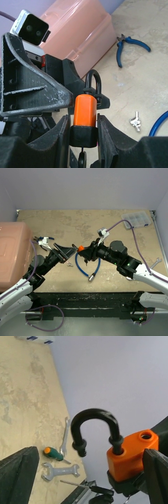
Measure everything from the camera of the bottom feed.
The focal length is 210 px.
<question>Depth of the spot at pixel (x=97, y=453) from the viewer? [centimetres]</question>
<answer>Close to 82.3 centimetres.</answer>
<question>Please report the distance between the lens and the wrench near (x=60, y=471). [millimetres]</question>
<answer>Depth: 606 millimetres.</answer>
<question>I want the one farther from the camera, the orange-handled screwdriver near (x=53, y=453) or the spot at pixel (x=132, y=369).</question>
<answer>I think the spot at pixel (x=132, y=369).</answer>
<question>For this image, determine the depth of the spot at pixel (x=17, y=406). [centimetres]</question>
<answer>Around 51.7 centimetres.</answer>
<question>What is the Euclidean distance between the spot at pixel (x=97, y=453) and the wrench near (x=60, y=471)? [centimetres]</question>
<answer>Roughly 24.9 centimetres in a straight line.</answer>
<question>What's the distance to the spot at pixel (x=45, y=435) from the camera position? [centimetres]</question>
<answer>That's 60.2 centimetres.</answer>
